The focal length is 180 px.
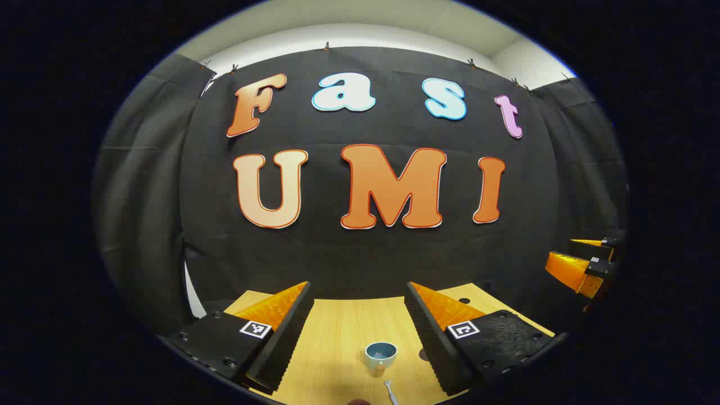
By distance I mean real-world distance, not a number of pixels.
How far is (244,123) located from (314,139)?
33.9cm

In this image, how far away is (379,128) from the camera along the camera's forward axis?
1.924 feet

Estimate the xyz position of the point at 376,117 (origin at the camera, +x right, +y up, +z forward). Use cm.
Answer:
(6.2, 36.5, 58.2)

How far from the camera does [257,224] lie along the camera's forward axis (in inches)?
23.94

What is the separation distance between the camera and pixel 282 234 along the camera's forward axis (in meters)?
0.63

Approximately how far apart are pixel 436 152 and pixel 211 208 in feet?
3.14

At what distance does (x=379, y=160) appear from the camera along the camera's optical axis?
0.59 m

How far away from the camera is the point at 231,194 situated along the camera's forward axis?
594 millimetres

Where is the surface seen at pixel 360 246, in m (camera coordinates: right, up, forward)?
(0.005, -0.170, 0.646)

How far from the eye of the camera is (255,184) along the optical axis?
0.59 metres

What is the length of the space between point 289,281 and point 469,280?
83.0 cm

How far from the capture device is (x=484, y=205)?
62.0 centimetres

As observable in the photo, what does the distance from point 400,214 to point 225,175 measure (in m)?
0.72

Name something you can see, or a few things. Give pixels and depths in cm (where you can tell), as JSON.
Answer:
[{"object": "toothbrush", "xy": [388, 386]}, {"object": "small pale cup", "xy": [381, 354]}, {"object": "wooden desktop", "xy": [343, 337], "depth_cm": 45.8}]

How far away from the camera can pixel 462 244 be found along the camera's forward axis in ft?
2.12

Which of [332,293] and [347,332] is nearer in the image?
[347,332]
